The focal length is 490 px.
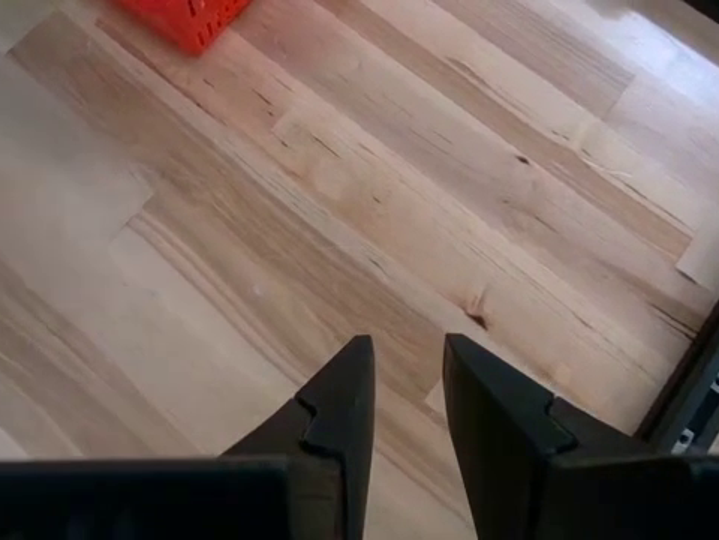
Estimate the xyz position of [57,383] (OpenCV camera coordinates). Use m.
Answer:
(-0.142, 0.053, 0.230)

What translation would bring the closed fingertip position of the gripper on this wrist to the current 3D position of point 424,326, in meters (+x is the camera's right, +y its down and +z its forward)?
(0.020, 0.008, 0.130)

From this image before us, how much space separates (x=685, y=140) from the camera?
26.4 cm

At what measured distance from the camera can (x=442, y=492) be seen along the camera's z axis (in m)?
0.223

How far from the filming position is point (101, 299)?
0.783 feet

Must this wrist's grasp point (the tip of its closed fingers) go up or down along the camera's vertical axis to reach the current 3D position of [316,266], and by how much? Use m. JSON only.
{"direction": "up", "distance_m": 0.021}

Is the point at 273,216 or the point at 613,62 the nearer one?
the point at 273,216

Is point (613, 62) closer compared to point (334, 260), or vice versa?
point (334, 260)

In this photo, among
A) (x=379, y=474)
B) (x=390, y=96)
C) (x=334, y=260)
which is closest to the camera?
(x=379, y=474)

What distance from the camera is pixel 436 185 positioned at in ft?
0.837

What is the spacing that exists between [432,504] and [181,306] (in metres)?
0.151

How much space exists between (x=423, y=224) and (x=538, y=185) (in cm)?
6.6

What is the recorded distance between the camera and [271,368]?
23.3cm

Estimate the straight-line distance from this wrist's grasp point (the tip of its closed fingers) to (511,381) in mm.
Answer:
31

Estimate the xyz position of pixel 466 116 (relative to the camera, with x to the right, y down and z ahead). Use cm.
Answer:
(5.8, -8.3, 26.4)

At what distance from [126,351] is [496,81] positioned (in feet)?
0.783

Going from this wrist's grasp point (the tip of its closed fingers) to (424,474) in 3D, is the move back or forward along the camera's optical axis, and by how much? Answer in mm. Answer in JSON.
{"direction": "forward", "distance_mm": 115}

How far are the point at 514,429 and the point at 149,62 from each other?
27.8 cm

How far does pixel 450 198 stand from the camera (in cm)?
25.3

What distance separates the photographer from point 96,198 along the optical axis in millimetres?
250

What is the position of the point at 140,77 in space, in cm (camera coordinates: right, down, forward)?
(-11.9, -10.4, 26.5)

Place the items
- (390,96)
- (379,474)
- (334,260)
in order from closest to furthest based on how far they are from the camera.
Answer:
1. (379,474)
2. (334,260)
3. (390,96)

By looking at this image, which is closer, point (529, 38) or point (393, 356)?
point (393, 356)

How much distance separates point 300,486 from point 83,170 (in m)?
0.262

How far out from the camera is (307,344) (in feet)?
0.774

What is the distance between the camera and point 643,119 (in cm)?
26.6
